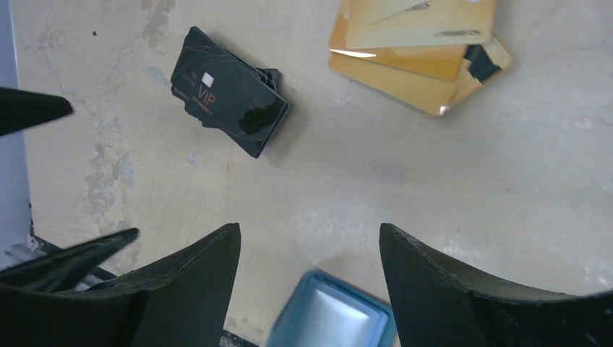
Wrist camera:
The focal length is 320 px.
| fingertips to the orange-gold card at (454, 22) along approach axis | 10.8 cm. |
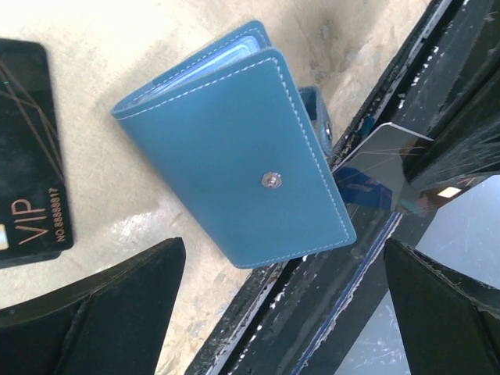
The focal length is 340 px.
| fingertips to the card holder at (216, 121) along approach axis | 2.7 cm. |
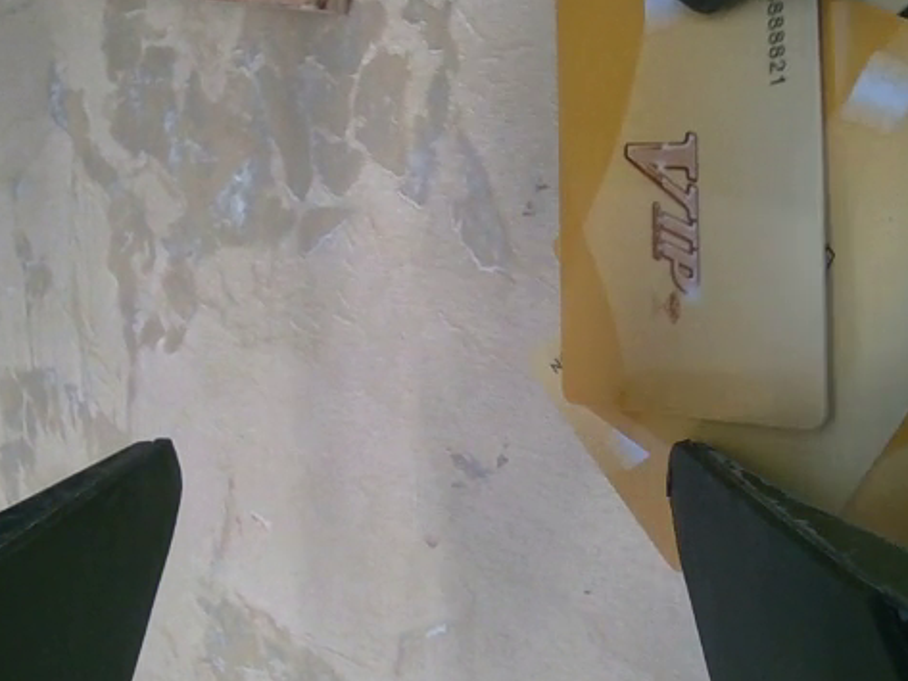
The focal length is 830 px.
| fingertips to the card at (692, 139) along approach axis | 3.9 cm. |
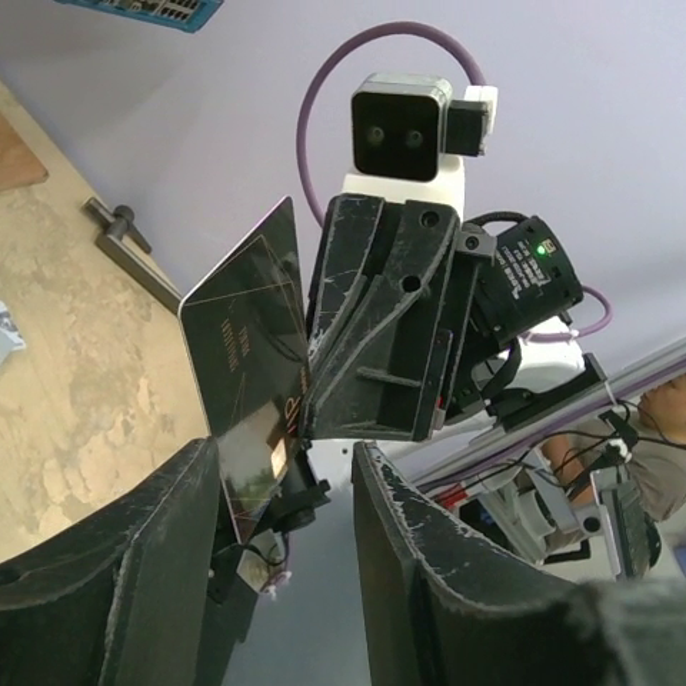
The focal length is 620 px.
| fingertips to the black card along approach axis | 2.0 cm. |
